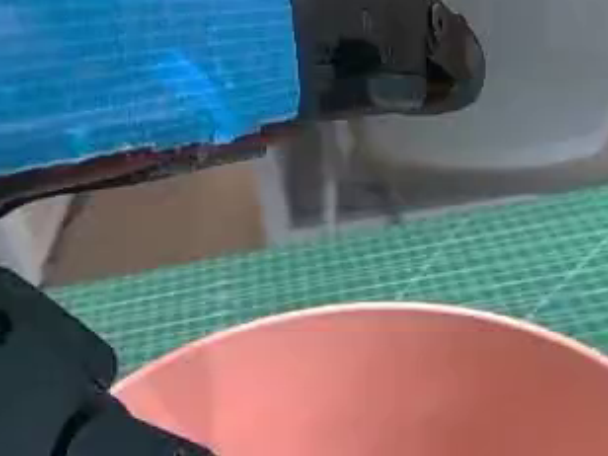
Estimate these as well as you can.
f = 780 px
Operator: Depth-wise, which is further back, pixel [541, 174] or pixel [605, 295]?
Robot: Probably pixel [541, 174].
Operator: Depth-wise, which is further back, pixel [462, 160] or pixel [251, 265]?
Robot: Probably pixel [462, 160].
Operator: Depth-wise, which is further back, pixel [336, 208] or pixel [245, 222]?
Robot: Probably pixel [245, 222].
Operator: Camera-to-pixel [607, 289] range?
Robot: About 39.2 cm from the camera.
